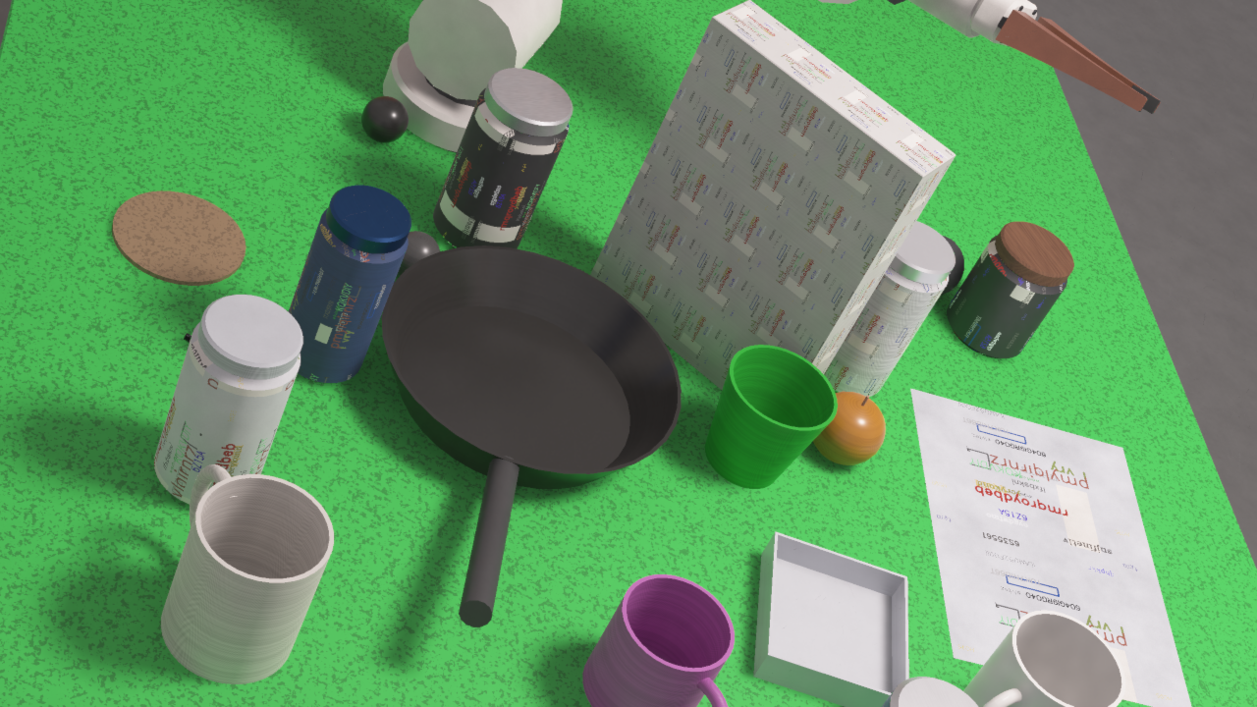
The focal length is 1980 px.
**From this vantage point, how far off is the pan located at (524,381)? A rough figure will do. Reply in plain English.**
1.5 m from the camera.

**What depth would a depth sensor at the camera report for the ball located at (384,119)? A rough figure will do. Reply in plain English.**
Roughly 1.7 m.

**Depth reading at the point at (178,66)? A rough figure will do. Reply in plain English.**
1.7 m.

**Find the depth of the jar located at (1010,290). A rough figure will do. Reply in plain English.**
The jar located at (1010,290) sits about 1.7 m away.

